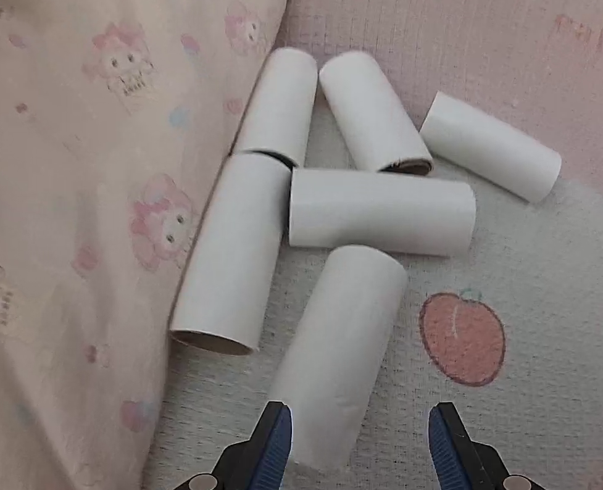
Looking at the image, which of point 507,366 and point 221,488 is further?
point 507,366

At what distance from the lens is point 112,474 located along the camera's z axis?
129mm

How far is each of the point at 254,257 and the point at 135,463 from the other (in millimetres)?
118

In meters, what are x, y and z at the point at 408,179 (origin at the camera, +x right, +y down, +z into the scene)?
(0.061, -0.040, 0.214)

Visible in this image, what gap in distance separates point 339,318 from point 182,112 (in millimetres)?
142

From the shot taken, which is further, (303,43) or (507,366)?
(303,43)

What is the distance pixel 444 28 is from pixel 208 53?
6.91 inches

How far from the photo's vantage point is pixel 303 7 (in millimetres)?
257

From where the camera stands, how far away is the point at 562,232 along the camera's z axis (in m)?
0.249

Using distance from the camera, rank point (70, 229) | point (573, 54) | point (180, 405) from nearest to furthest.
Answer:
point (70, 229), point (180, 405), point (573, 54)

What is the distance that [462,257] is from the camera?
233 millimetres

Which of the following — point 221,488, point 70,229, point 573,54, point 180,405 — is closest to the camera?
point 221,488

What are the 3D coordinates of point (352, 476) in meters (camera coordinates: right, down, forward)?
(0.023, 0.119, 0.169)

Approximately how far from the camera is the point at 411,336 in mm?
207

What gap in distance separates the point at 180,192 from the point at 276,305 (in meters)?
0.082

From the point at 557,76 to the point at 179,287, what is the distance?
12.94 inches

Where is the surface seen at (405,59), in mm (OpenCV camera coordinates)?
(74, -152, 271)

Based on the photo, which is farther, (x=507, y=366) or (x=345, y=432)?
(x=507, y=366)

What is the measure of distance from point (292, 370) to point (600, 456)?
21.4cm

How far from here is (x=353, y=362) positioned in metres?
0.170

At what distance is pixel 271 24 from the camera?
0.807 feet

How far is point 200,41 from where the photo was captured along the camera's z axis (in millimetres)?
207

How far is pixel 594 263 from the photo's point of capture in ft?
0.779
